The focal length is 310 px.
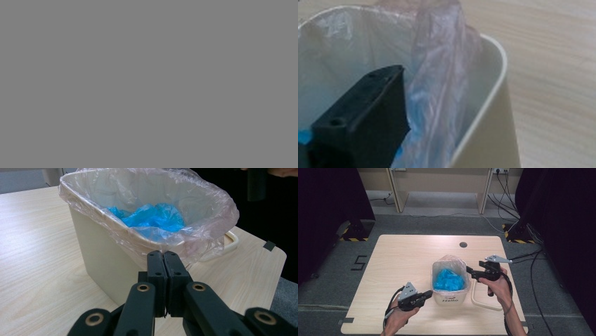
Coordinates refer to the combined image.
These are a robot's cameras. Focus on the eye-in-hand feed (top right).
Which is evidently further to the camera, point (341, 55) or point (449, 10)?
point (341, 55)

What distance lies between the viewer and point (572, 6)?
366mm

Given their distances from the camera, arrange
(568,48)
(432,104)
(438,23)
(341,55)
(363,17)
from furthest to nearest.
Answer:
(568,48)
(341,55)
(363,17)
(438,23)
(432,104)

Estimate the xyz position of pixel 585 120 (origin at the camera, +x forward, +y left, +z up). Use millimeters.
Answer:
(265, -124, -33)

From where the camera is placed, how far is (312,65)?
0.23 meters

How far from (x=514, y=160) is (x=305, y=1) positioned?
0.52 m

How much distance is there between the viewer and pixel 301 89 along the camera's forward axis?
0.23m

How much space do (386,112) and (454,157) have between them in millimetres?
47

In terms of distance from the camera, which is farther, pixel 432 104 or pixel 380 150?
pixel 432 104

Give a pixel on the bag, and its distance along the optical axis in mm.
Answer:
(434, 34), 169 mm

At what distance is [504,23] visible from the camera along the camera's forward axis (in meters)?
0.38

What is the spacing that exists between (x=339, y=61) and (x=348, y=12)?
0.129 ft

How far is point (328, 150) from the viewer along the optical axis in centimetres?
6.7

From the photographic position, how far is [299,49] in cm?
22.1

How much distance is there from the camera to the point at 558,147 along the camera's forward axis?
0.844 feet

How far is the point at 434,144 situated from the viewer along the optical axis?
117 millimetres

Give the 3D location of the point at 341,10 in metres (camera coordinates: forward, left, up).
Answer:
(0.221, 0.073, 0.052)
